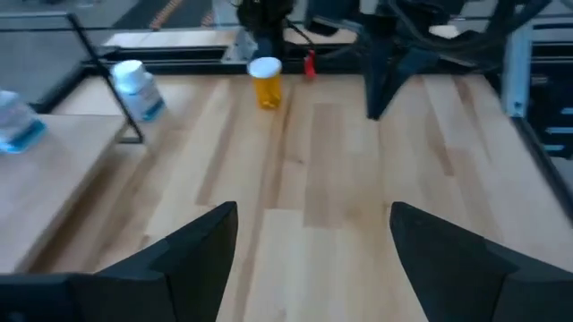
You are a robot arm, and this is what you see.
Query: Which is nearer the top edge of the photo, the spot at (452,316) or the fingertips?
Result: The fingertips
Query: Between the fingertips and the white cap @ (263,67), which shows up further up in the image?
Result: The white cap @ (263,67)
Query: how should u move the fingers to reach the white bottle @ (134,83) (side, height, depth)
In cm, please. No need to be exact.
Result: Left 23 cm, up 2 cm, forward 33 cm
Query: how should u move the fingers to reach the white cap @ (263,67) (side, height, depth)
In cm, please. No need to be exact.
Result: Left 5 cm, up 4 cm, forward 35 cm
